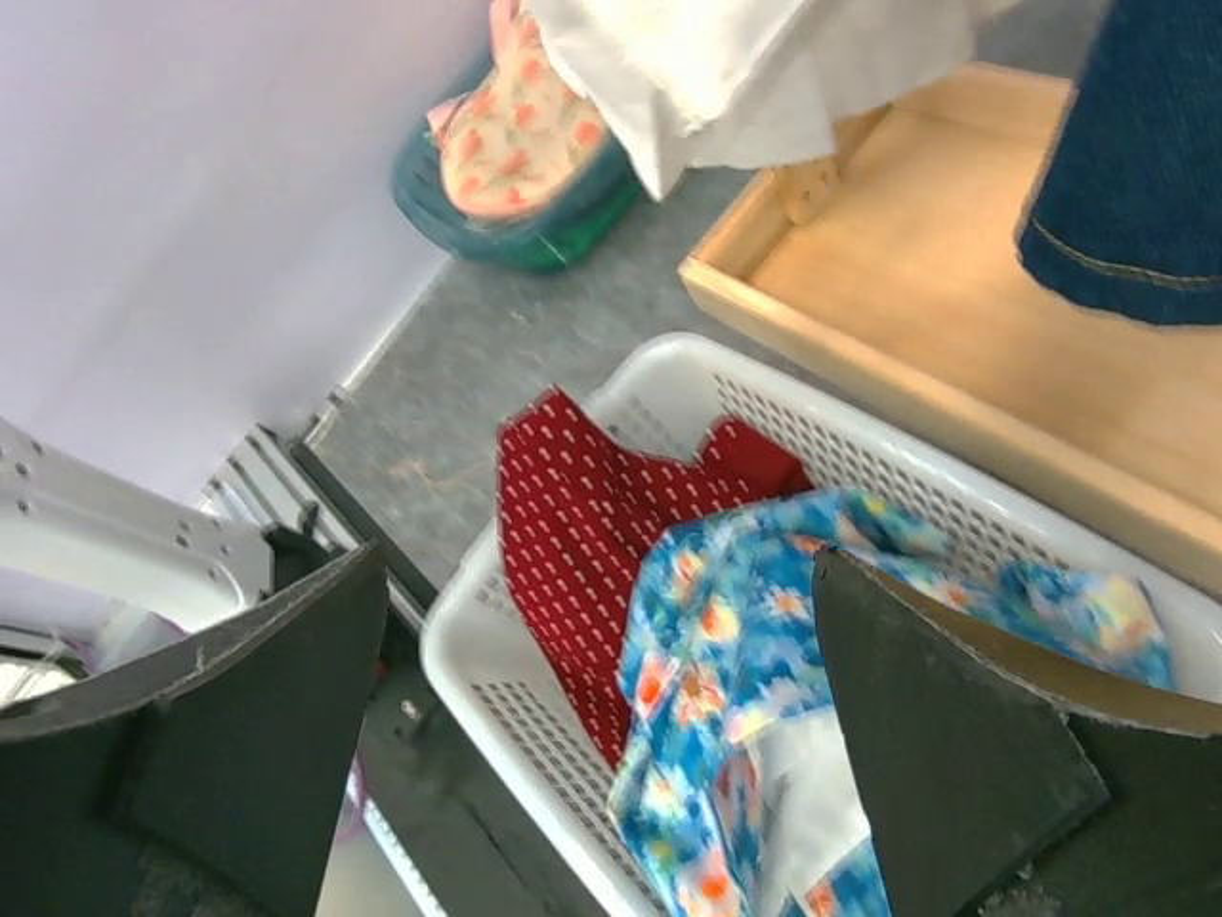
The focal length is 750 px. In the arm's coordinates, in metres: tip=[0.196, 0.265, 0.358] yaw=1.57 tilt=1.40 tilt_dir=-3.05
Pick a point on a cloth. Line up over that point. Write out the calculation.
Cloth: pixel (736, 807)
Going straight down, the gripper lands at: (872, 764)
Offset right in the image ~ -0.041 m
Offset up in the image ~ -0.029 m
Image right, in the arm's axes = (cos(yaw), sin(yaw)) = (cos(1.57), sin(1.57)) = (0.001, 1.000)
Image up, in the arm's axes = (-sin(yaw), cos(yaw)) = (-1.000, 0.001)
Move = offset right * image right + offset up * image up = -0.041 * (0.001, 1.000) + (-0.029) * (-1.000, 0.001) = (0.029, -0.041) m
Target = tip + move = (0.196, 0.265) + (0.029, -0.041) = (0.225, 0.224) m
Distance to move = sqrt(0.029**2 + (-0.041)**2) = 0.050 m
Lined up already (within 0.02 m)? 0.050 >= 0.02, so no
